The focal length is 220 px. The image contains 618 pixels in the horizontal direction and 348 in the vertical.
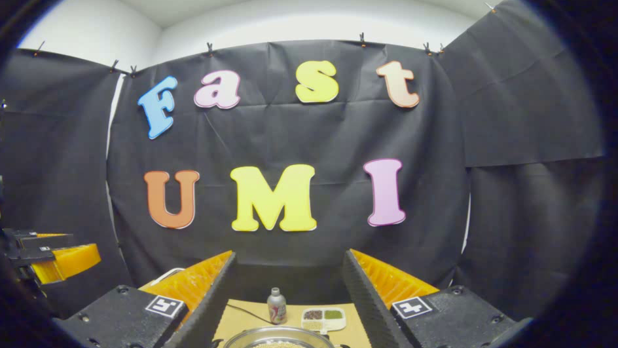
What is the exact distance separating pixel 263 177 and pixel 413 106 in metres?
0.743

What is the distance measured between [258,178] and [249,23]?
116.6 cm

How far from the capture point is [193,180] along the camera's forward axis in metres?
0.831

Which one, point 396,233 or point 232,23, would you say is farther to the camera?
point 232,23

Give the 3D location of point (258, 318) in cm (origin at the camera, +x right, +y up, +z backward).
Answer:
(-17.1, -62.3, -60.5)

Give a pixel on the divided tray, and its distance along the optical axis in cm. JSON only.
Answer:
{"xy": [323, 319], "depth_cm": 58.2}

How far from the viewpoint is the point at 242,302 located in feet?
2.325

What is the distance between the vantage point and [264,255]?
0.800m

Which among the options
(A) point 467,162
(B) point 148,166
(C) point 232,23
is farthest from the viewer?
(C) point 232,23

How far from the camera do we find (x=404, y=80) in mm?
831

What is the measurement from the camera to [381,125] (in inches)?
32.40

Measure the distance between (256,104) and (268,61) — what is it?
0.963 ft

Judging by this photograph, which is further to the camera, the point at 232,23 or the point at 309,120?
the point at 232,23

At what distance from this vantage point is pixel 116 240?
760 millimetres

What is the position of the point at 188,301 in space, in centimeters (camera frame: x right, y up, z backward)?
(-5.4, -6.9, -6.9)

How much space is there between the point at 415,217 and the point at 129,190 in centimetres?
141.0

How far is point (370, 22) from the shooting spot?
0.915m

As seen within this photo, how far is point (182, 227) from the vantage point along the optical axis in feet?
2.670
